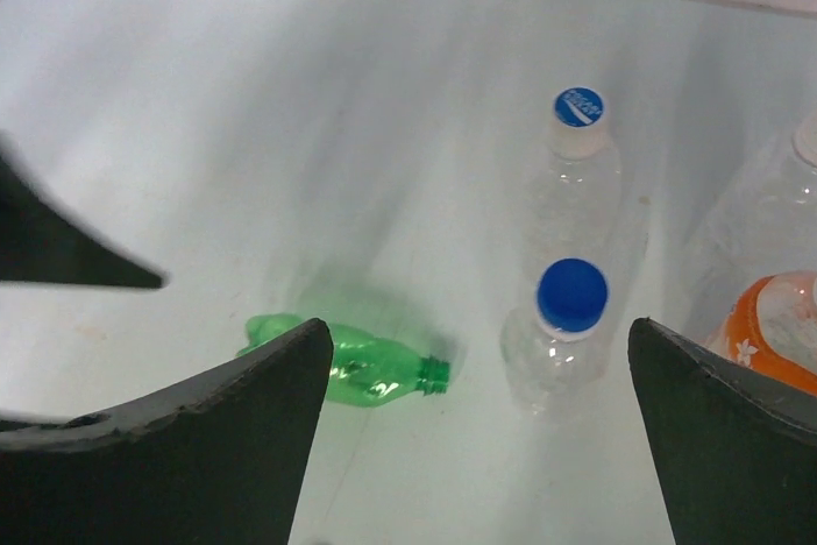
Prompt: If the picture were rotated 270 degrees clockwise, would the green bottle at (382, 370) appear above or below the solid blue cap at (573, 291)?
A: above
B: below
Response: B

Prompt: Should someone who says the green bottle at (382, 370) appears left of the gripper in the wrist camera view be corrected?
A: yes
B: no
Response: B

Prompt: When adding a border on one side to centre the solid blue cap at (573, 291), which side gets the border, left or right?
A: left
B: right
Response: B

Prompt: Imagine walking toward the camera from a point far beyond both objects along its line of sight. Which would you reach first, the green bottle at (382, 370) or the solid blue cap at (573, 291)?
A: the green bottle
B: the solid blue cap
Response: A

